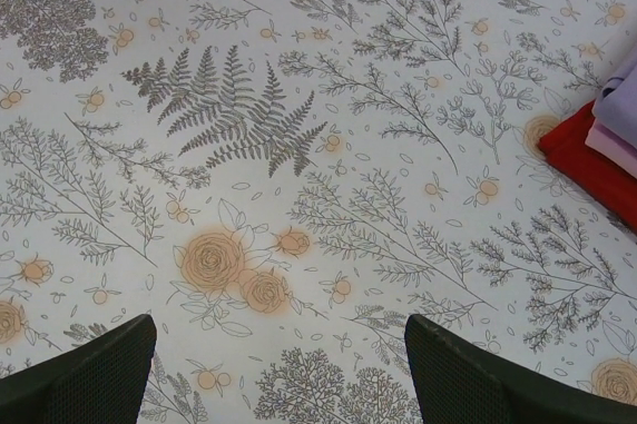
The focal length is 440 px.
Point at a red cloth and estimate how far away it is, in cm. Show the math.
Location: (600, 177)
Edge pixels: (564, 121), (619, 216)
Size in pixels = sqrt((619 - 564)**2 + (216 - 121)**2) = 110 px
Actual size ~ 7.8 cm
Depth = focal length * actual size / size in pixels = 440 * 7.8 / 110 = 31.2 cm
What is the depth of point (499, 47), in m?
0.344
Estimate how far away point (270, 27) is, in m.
0.342
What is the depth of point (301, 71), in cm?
33.3
